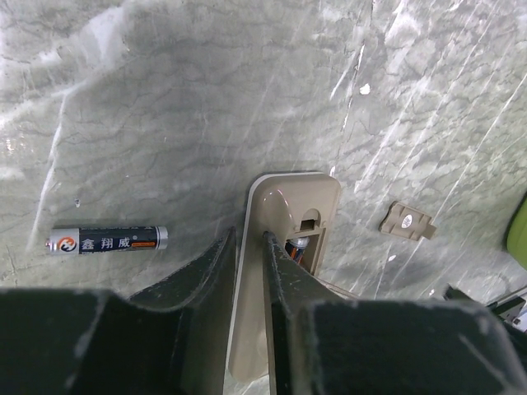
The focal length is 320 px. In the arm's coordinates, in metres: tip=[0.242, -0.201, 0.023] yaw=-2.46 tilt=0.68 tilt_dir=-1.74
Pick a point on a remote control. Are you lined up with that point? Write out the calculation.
Remote control: pixel (284, 201)
Where the gripper would land, going straight down: (235, 223)
Gap right in the image ≈ 0.019 m
Gap up in the image ≈ 0.013 m
Image right, in the arm's axes = (cos(yaw), sin(yaw)) = (cos(-2.46), sin(-2.46)) = (-0.777, -0.630)
Image up, in the arm's axes = (-sin(yaw), cos(yaw)) = (0.630, -0.777)
Move = gap right * image right + gap up * image up = 0.019 * (-0.777, -0.630) + 0.013 * (0.630, -0.777) = (-0.007, -0.022) m
Goal = tip + move = (0.242, -0.201) + (-0.007, -0.022) = (0.235, -0.223) m
Length of the move = sqrt((-0.007)^2 + (-0.022)^2) = 0.023 m
Lined up (within 0.02 m)? 0.023 >= 0.02, so no
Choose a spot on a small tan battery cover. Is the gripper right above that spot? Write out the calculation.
Small tan battery cover: pixel (406, 220)
Where the gripper would land, going straight down: (235, 223)
Gap right in the image ≈ 0.136 m
Gap up in the image ≈ -0.036 m
Image right, in the arm's axes = (cos(yaw), sin(yaw)) = (cos(-2.46), sin(-2.46)) = (-0.777, -0.630)
Image up, in the arm's axes = (-sin(yaw), cos(yaw)) = (0.630, -0.777)
Move = gap right * image right + gap up * image up = 0.136 * (-0.777, -0.630) + (-0.036) * (0.630, -0.777) = (-0.128, -0.058) m
Goal = tip + move = (0.242, -0.201) + (-0.128, -0.058) = (0.114, -0.259) m
Length of the move = sqrt((-0.128)^2 + (-0.058)^2) = 0.141 m
Lined up (within 0.02 m)? 0.141 >= 0.02, so no
